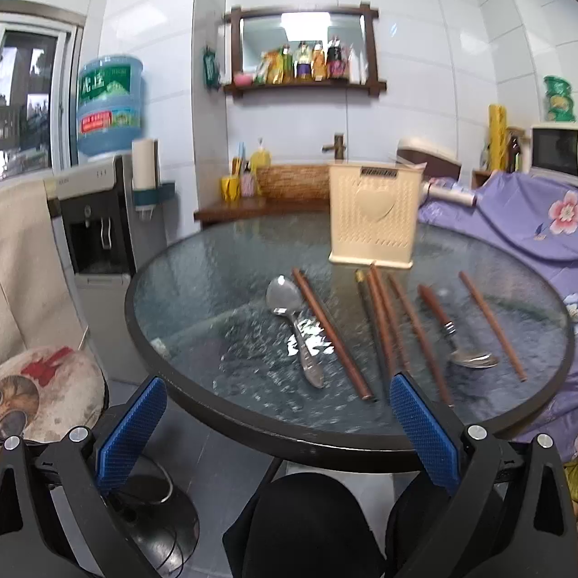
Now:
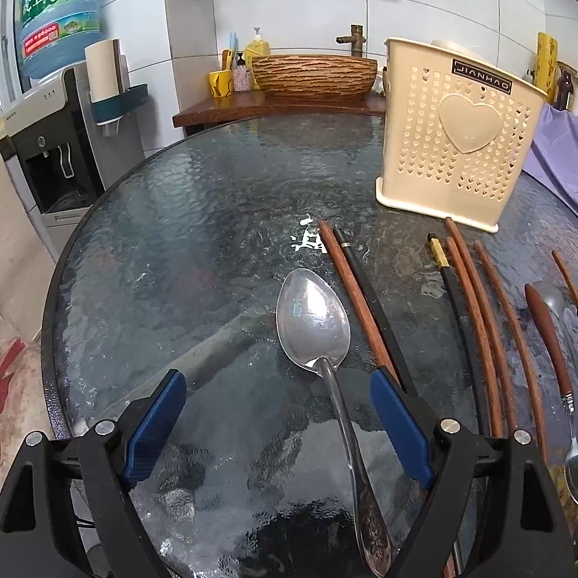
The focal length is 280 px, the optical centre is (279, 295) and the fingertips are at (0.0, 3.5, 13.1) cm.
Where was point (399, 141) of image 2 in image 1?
[335, 222]
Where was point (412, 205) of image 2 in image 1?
[349, 259]
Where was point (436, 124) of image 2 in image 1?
[355, 208]
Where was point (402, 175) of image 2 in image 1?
[340, 242]
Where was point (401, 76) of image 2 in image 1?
[333, 184]
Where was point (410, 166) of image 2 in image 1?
[344, 236]
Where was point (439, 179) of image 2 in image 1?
[363, 241]
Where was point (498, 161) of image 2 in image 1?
[397, 222]
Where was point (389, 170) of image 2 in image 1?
[333, 241]
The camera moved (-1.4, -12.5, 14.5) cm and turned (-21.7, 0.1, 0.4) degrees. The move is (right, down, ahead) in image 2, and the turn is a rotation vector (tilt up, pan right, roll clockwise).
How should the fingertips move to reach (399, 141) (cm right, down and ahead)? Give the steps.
In image 1: (335, 222)
Lens distortion: too large to triangulate
Depth ≈ 18.8 cm
Right of the camera ≈ 9.8 cm
Down from the camera ≈ -12.6 cm
From the fingertips = (right, down, depth) - fingertips = (9.8, -12.6, 18.8) - (0.0, 3.5, 13.1) = (9.8, -16.1, 5.7) cm
Between the fingers? no
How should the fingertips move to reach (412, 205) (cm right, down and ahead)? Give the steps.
In image 1: (349, 259)
Lens distortion: too large to triangulate
Depth ≈ 22.8 cm
Right of the camera ≈ 12.4 cm
Down from the camera ≈ -8.3 cm
From the fingertips = (right, down, depth) - fingertips = (12.4, -8.3, 22.8) - (0.0, 3.5, 13.1) = (12.4, -11.8, 9.7) cm
Between the fingers? no
